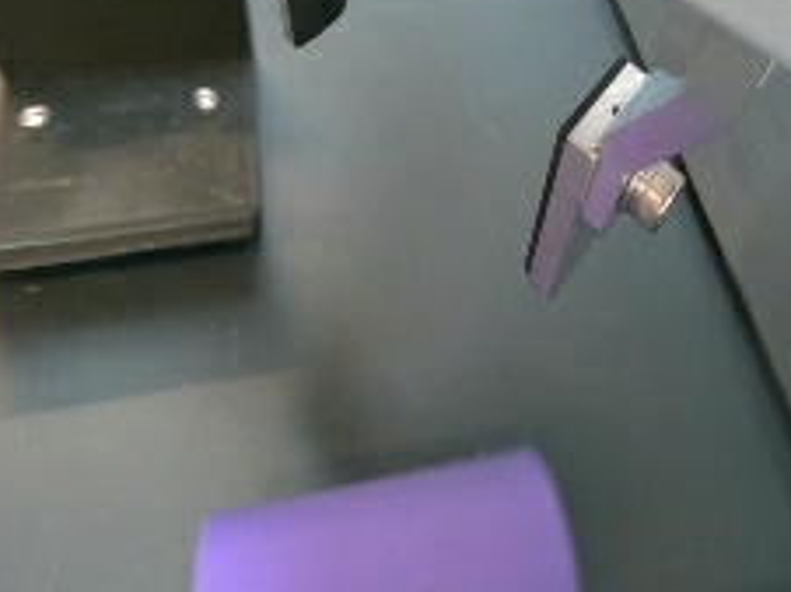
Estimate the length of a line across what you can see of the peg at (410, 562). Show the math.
Real span ≈ 10.0 cm
Endpoints: (197, 562), (575, 562)
Span in the image = 575 − 197 = 378 px
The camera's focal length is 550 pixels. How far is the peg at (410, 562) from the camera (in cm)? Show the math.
Distance from the camera = focal length × real span ÷ span in the image = 550 × 10.0 ÷ 378 = 14.6 cm
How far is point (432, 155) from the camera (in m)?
0.27
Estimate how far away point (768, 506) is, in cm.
20.5
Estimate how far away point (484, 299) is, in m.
0.23
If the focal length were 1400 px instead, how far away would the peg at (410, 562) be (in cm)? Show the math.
Distance from the camera = focal length × real span ÷ span in the image = 1400 × 10.0 ÷ 378 = 37.0 cm
